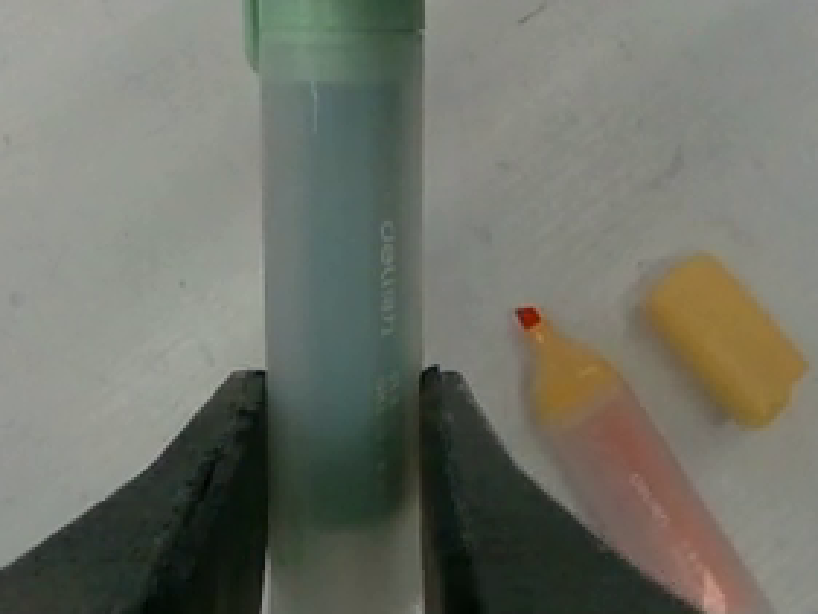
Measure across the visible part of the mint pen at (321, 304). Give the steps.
Real size ~ 1.9 cm
Endpoints: (266, 304), (420, 304)
Size in pixels = 420 - 266 = 154 px
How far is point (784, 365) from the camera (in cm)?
27.8
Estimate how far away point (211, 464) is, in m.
0.111
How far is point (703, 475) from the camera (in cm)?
28.5
